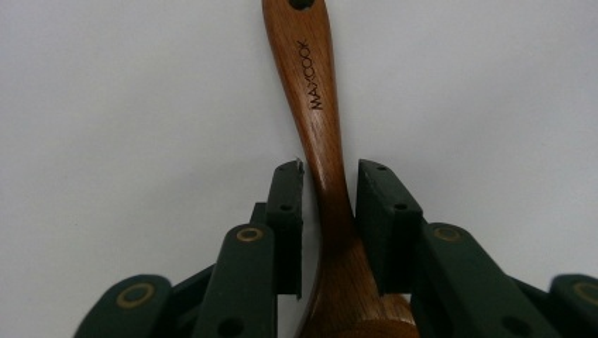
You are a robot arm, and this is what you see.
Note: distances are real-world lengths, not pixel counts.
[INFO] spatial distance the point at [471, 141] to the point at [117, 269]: 0.141 m
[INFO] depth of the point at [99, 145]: 0.115 m
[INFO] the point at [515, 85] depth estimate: 0.118 m
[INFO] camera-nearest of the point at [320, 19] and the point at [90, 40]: the point at [320, 19]
